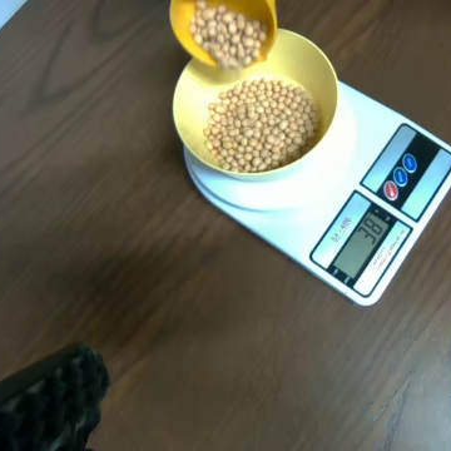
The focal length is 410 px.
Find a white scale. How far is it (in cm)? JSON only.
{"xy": [342, 214], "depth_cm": 31.9}
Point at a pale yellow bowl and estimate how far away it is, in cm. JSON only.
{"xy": [296, 64], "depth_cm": 31.6}
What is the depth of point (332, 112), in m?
0.289
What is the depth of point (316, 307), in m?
0.319
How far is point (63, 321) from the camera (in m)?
0.333
